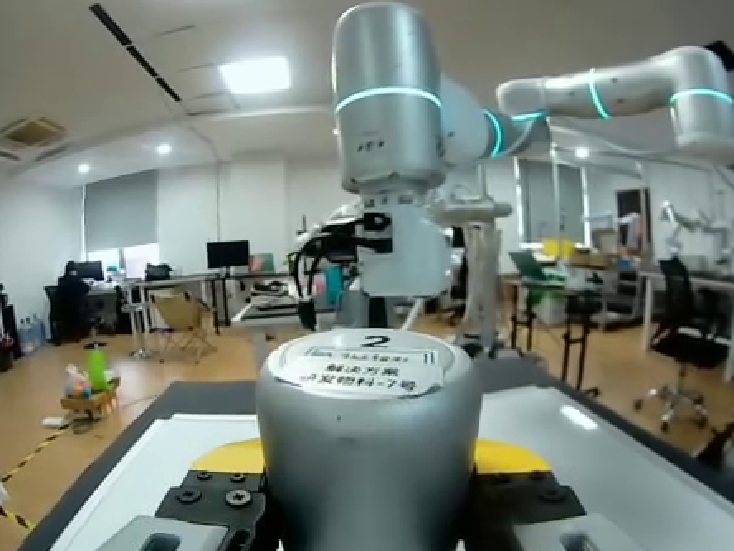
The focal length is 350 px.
(1) How far off is the probe @ column 366, row 445 from whoever took this picture, in m?
Solution: Approx. 0.06 meters
(2) what is distance of the spot at pixel column 397, row 490 to the camera
Report lengths in m.
Solution: Approx. 0.06 meters
(3) Compute the depth of the spot at pixel column 205, row 214 in camera coordinates. Report lengths in m.
Solution: Approx. 4.68 meters
(4) Say which is more distant from the camera: the spot at pixel column 240, row 133 or the spot at pixel column 184, row 376.
Solution: The spot at pixel column 240, row 133
(5) Can you see whether the spot at pixel column 245, row 116 or the spot at pixel column 324, row 411 is farther from the camera?
Solution: The spot at pixel column 245, row 116
